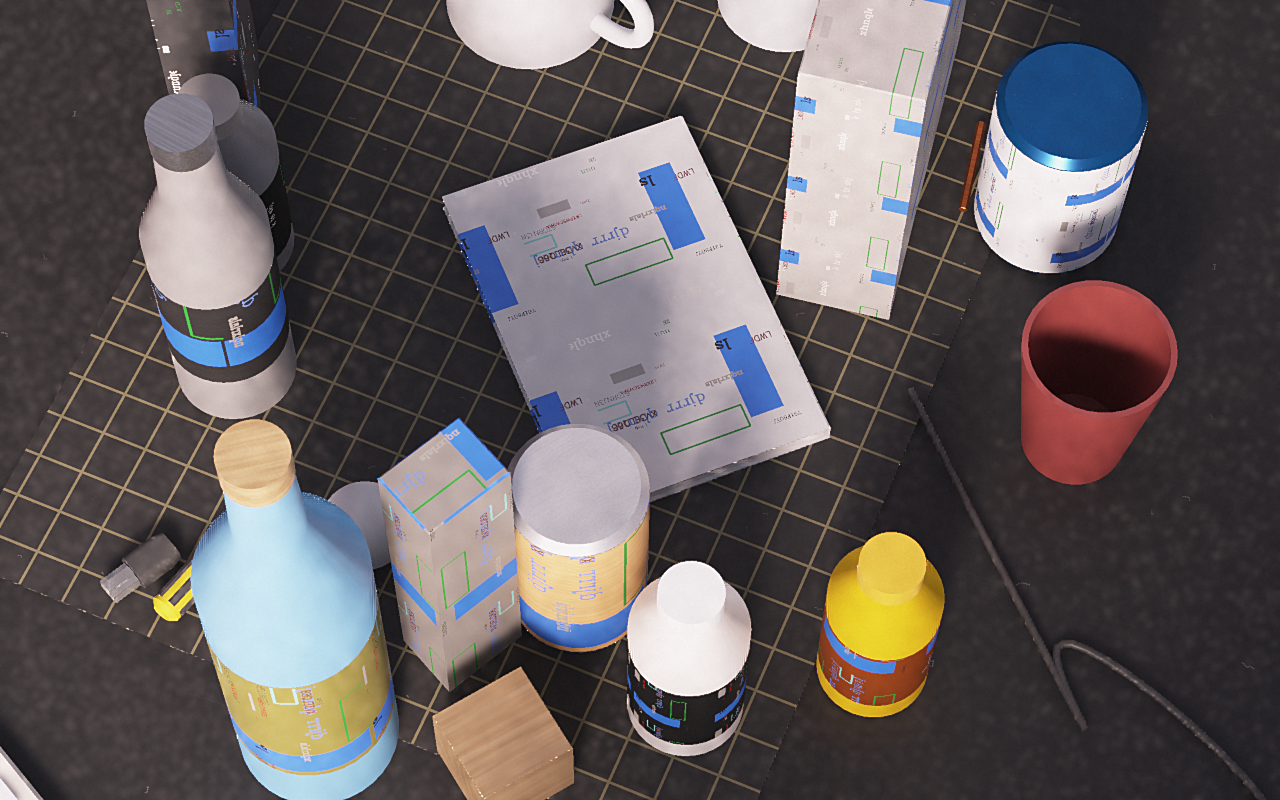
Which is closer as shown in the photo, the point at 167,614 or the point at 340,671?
the point at 340,671

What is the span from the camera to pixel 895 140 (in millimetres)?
1411

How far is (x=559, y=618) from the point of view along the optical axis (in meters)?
1.441

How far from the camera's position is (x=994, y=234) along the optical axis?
1.563m

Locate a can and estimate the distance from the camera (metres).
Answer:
[579, 535], 1.375 metres

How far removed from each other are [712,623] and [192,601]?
277 mm

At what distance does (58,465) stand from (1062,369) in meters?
0.498

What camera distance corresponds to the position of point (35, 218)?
1.587 m

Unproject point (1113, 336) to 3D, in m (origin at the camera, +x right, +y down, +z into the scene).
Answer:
(0.229, -0.031, 1.494)

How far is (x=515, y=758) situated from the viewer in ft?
4.614

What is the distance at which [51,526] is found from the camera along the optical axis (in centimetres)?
150.8

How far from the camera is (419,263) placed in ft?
5.169

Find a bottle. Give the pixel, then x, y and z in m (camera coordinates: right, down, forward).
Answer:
(879, 626), at (0.107, 0.102, 1.384)

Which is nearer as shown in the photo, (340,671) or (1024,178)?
(340,671)

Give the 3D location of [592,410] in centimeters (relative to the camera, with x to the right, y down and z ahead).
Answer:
(-2.3, 0.5, 152.6)

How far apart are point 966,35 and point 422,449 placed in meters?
0.467

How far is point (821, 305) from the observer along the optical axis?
156.6cm

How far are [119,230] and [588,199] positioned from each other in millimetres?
242

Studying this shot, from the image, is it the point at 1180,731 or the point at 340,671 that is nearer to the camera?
the point at 340,671
